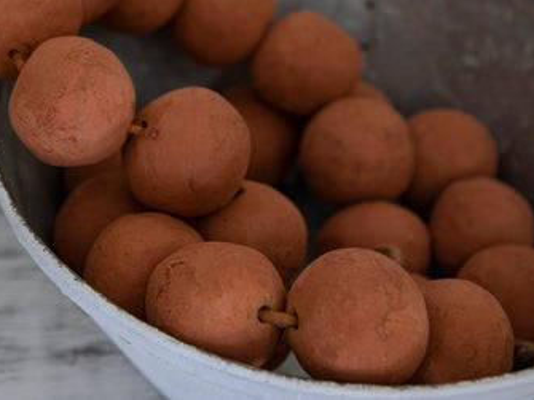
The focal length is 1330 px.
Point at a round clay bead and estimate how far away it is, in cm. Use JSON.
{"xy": [357, 319], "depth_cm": 38.6}
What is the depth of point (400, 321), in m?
0.39
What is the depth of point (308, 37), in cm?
53.0
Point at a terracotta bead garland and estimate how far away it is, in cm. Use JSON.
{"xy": [212, 161], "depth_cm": 43.9}
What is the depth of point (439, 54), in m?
0.58
